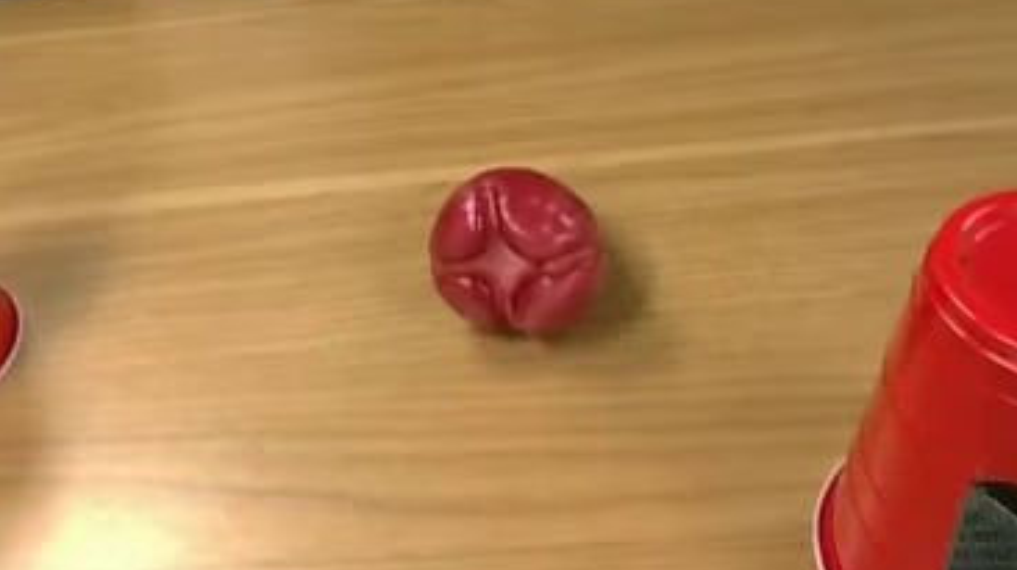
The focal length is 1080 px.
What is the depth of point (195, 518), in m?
0.359
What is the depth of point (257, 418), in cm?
38.9
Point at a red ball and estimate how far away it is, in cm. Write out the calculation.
Position in the image: (512, 240)
Endpoints: (432, 253), (604, 253)
Apparent size = 604 - 432 = 172 px
Actual size ≈ 6.2 cm
Depth = focal length · actual size / apparent size = 1080 · 6.2 / 172 = 38.9 cm
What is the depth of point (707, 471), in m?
0.346
